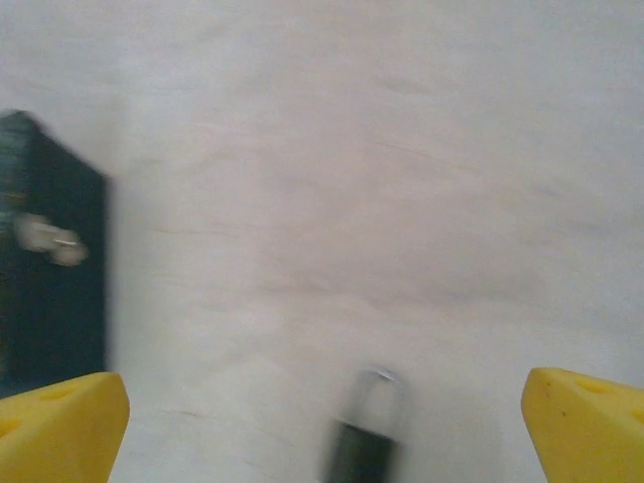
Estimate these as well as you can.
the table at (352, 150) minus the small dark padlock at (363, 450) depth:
0.071 m.
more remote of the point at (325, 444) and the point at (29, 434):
The point at (325, 444).
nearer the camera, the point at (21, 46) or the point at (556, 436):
The point at (556, 436).
